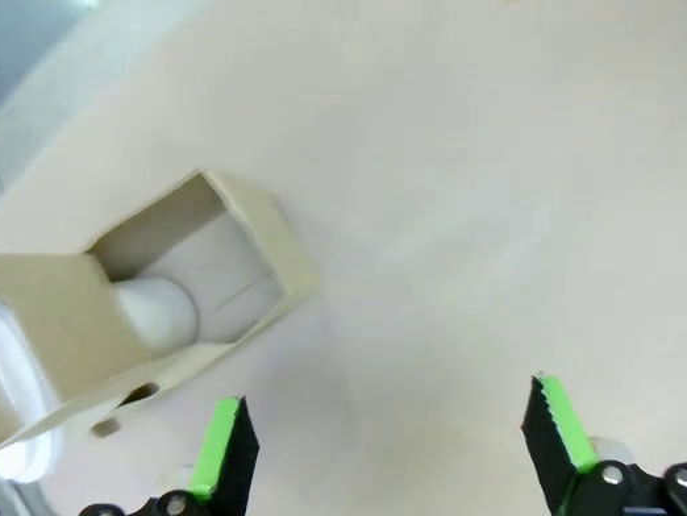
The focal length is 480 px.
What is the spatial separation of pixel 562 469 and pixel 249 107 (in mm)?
318

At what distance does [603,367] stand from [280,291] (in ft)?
0.771

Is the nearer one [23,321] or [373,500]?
[23,321]

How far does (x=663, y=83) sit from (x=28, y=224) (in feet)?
1.810

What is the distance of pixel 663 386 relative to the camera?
0.285 metres

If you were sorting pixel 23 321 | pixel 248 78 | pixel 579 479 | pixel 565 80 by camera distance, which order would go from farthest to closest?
pixel 248 78
pixel 565 80
pixel 23 321
pixel 579 479

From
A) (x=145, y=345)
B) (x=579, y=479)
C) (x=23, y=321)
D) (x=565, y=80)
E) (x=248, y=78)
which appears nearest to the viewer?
(x=579, y=479)

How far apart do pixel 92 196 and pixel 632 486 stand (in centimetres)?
40.6

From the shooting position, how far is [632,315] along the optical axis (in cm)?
29.2

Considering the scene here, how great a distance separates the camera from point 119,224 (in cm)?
25.5

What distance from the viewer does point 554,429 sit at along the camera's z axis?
10.9 centimetres

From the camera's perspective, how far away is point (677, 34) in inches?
11.37

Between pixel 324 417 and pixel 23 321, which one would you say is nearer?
pixel 23 321

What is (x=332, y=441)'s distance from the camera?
0.323m

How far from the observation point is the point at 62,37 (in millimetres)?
1438

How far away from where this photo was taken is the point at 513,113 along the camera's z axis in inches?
12.21

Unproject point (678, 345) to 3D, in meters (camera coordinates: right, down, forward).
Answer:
(0.244, 0.061, 0.284)

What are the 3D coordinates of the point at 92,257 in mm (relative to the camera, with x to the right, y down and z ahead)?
(-152, -2, 262)

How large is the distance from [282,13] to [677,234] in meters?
0.342

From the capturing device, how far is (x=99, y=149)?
364mm

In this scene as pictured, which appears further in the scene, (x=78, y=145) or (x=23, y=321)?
(x=78, y=145)

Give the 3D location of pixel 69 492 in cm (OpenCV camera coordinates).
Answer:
(-26.2, 21.7, 36.0)

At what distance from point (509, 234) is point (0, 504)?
209.1 cm
